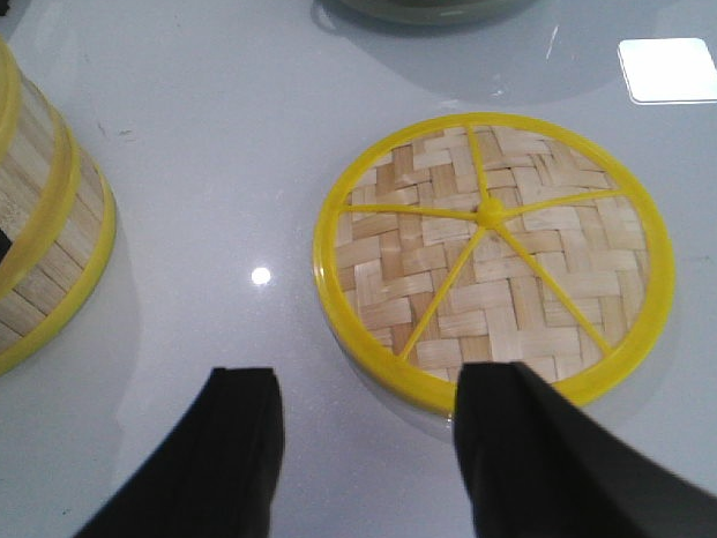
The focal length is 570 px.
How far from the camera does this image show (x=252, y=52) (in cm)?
49.5

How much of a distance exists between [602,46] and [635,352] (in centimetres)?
27.8

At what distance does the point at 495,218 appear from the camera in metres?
0.339

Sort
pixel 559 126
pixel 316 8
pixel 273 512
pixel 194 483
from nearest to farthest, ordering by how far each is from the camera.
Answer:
1. pixel 194 483
2. pixel 273 512
3. pixel 559 126
4. pixel 316 8

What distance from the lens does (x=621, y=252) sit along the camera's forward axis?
34.0 cm

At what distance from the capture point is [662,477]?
72 millimetres

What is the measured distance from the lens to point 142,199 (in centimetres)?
41.9

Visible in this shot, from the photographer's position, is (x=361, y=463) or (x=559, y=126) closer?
(x=361, y=463)

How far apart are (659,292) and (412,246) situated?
14.4cm

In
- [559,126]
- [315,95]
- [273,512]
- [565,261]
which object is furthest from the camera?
[315,95]

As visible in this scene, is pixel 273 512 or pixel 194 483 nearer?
pixel 194 483

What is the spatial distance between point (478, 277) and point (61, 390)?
0.846ft

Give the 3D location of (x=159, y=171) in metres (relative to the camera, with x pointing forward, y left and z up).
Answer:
(0.431, 0.151, 0.074)

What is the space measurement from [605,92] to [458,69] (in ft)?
0.376

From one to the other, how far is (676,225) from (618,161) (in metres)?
0.056

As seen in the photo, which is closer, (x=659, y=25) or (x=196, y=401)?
(x=196, y=401)

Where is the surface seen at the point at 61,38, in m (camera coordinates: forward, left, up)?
(0.523, 0.275, 0.213)

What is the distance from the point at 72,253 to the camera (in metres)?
0.356

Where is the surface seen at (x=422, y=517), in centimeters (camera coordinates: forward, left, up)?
(29.8, -3.3, -12.8)

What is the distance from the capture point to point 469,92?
45.3 centimetres

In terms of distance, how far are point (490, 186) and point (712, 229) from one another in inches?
5.95

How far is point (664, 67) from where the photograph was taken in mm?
450

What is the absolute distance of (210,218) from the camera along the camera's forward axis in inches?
15.98
